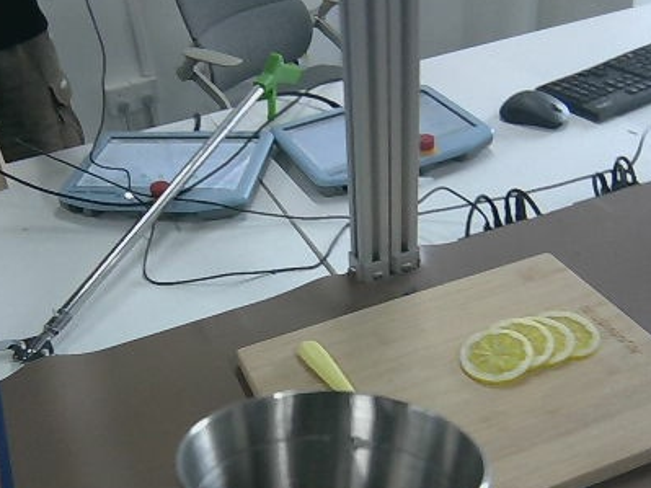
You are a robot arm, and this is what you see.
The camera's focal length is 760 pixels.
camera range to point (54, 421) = 625 mm
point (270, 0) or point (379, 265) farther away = point (270, 0)
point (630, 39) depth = 1550 mm
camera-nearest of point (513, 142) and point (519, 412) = point (519, 412)
